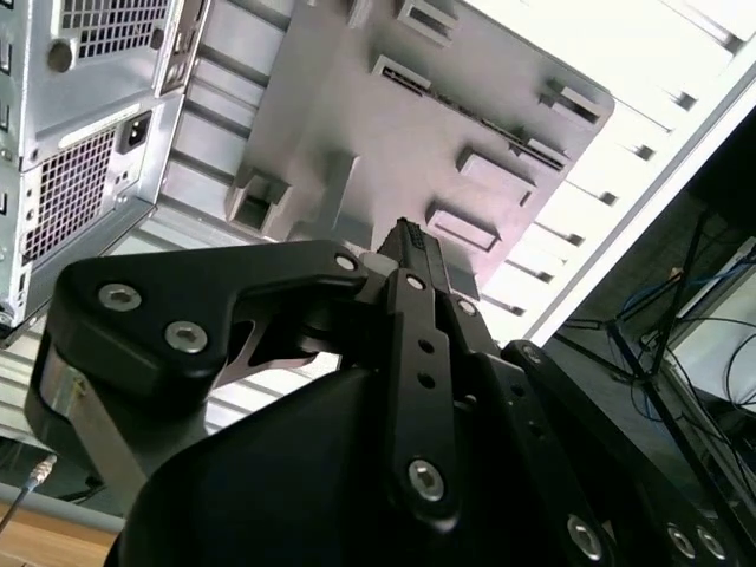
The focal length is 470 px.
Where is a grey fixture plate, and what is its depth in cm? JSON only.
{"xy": [332, 112], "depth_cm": 32.4}
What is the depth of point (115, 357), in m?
0.071
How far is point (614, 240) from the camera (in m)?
0.374
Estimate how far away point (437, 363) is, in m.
0.094
